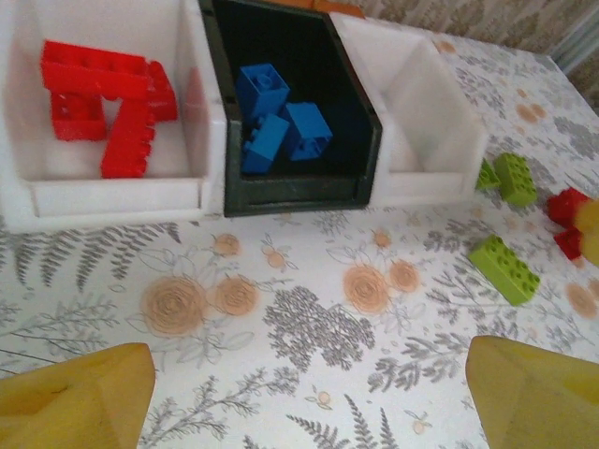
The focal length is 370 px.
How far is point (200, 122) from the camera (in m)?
0.243
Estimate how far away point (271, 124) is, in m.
0.298
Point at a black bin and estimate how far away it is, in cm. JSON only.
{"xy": [289, 195], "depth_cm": 27.1}
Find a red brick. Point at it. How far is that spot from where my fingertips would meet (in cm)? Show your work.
Where the fingertips would meet: at (309, 358), depth ~ 9.4 cm
Red brick: at (566, 206), depth ~ 42.0 cm
Ahead = object depth - fingertip depth = 42.0 - 9.4 = 32.6 cm
Right of the fingertips ~ 30.6 cm
Down from the fingertips ~ -5.6 cm
Total distance = sqrt(ahead**2 + right**2 + down**2) = sqrt(32.6**2 + 30.6**2 + (-5.6)**2) = 45.1 cm
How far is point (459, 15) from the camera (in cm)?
59.0
